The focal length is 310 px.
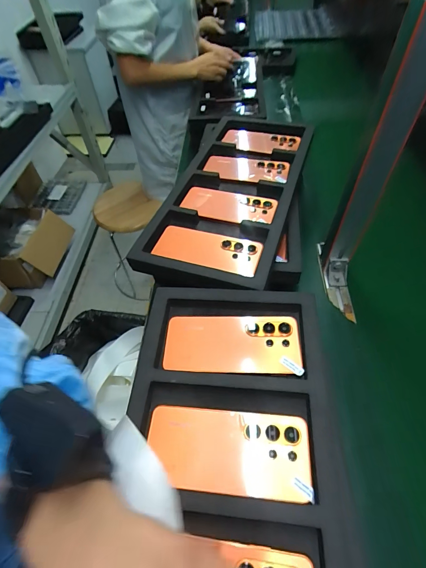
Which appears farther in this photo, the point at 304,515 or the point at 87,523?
the point at 304,515

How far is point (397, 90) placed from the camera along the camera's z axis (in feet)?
1.22

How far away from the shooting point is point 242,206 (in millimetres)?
556

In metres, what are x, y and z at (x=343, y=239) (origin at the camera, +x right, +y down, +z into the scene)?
(0.241, -0.082, 0.569)

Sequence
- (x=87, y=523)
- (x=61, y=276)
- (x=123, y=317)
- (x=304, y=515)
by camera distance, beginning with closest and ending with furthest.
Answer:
(x=87, y=523) < (x=304, y=515) < (x=123, y=317) < (x=61, y=276)

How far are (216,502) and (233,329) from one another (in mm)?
189

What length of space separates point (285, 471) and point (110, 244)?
1427mm

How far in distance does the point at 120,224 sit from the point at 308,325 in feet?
3.05

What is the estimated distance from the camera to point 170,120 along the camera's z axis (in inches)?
37.97

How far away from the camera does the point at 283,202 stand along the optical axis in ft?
1.77

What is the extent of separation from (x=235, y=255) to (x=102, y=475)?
351 millimetres

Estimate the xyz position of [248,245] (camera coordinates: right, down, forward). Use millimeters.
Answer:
(57, -62, 495)

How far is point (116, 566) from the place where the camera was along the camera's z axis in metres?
0.16

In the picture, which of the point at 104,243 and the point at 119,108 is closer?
the point at 104,243

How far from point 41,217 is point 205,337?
3.974 feet

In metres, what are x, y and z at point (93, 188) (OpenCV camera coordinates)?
(-0.606, -0.486, 1.561)

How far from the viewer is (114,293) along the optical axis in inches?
60.72

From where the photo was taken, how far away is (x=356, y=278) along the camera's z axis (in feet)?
5.84

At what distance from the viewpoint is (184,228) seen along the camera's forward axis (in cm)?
52.6

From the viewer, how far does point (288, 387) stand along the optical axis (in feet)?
1.14

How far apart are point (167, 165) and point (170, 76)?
11.74 inches

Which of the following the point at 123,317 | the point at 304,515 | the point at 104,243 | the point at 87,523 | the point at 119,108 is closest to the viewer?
the point at 87,523

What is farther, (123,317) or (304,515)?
(123,317)
